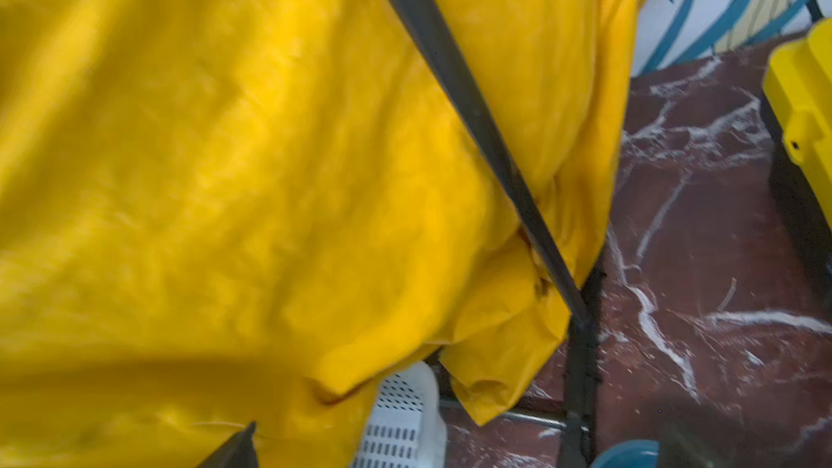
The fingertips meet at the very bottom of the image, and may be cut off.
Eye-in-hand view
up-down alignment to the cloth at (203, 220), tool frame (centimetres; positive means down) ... -2.2
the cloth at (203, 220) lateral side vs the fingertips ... left
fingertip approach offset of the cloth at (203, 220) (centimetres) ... 6.7
